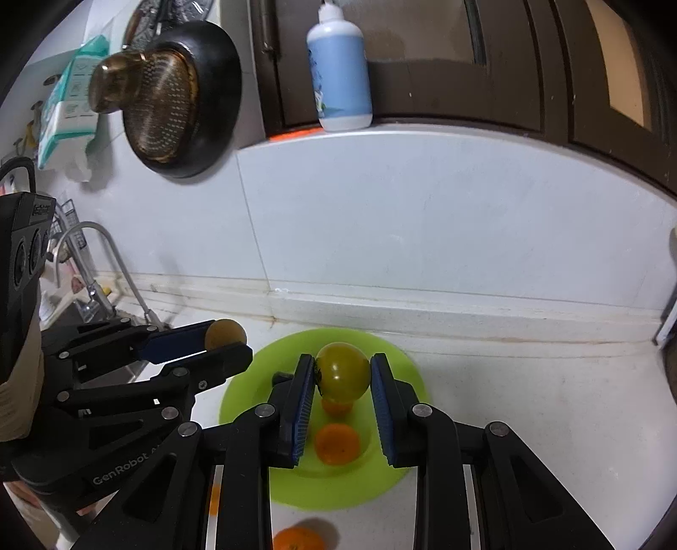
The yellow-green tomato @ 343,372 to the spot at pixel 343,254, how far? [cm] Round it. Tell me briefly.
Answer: Estimated: 22cm.
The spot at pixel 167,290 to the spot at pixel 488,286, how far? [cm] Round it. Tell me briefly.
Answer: Estimated: 55cm.
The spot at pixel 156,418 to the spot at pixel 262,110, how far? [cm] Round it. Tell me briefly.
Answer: Estimated: 36cm.
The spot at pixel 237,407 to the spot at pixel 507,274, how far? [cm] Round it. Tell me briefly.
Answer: Estimated: 34cm.
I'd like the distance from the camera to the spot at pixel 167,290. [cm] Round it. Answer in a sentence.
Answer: It's about 44cm away.
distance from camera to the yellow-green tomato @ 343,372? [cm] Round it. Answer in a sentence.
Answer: The depth is 10cm.
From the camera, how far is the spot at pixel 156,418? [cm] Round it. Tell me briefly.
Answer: About 7cm from the camera.
